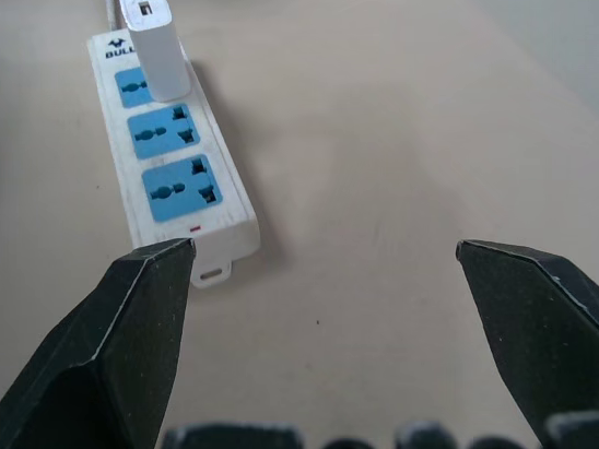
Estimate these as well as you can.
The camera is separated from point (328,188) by 25cm.
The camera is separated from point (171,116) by 23cm.
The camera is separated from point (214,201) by 20cm.
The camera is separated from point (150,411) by 7cm.
